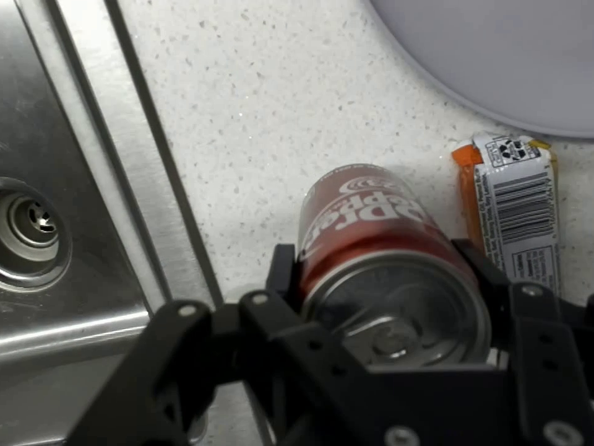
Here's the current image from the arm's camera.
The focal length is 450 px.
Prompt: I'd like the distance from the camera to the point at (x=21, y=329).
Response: It's about 44.1 cm away.

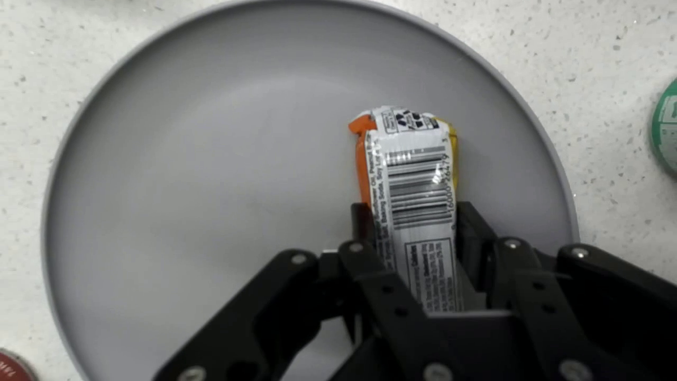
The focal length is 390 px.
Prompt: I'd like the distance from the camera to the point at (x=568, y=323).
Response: It's about 8.2 cm away.

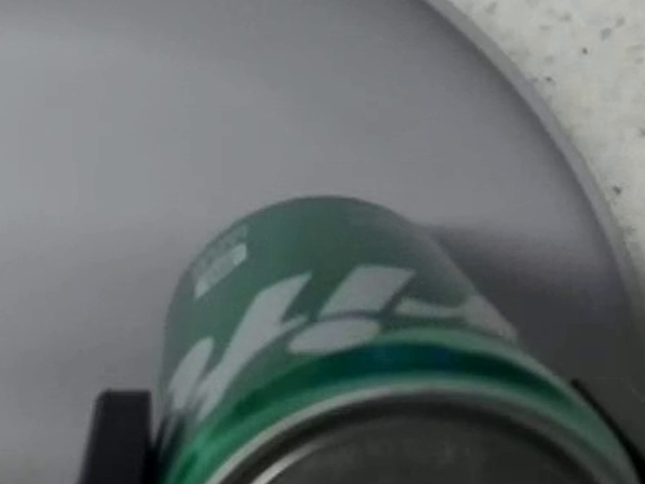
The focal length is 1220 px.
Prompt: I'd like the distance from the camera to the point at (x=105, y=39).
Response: It's about 24.2 cm away.

